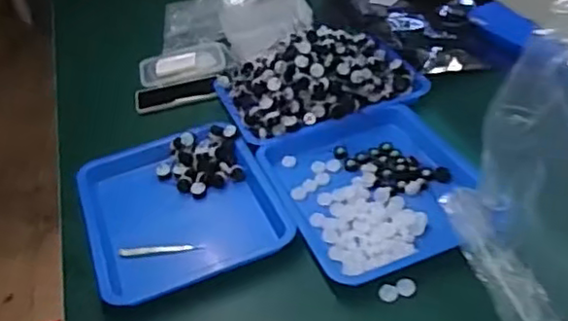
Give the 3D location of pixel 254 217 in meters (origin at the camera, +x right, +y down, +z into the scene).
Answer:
(-0.039, 0.076, 0.849)

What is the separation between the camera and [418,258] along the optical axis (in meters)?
0.760

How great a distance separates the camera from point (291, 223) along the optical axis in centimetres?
82.3

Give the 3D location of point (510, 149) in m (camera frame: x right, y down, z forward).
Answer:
(0.153, -0.008, 0.429)

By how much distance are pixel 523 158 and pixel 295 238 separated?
0.412 meters

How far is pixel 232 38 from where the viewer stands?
1.150m

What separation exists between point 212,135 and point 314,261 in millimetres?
285

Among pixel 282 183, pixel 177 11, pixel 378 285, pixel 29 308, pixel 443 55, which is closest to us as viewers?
pixel 378 285

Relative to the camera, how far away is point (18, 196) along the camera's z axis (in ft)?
5.476

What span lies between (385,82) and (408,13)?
0.931ft

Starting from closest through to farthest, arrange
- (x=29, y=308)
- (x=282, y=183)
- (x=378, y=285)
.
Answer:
(x=378, y=285) < (x=282, y=183) < (x=29, y=308)

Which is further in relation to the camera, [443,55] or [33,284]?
[33,284]

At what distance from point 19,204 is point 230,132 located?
0.929m

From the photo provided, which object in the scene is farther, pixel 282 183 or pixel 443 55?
pixel 443 55

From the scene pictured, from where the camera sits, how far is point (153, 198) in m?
0.907

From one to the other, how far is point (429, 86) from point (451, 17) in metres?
0.251

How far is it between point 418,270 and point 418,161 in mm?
202

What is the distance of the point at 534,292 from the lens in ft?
1.496

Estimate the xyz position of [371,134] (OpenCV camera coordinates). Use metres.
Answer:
(0.131, -0.039, 0.955)

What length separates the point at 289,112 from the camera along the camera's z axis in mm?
971

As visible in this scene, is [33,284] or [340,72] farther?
[33,284]

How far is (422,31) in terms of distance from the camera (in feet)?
3.854

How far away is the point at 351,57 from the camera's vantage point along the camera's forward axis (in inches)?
39.46
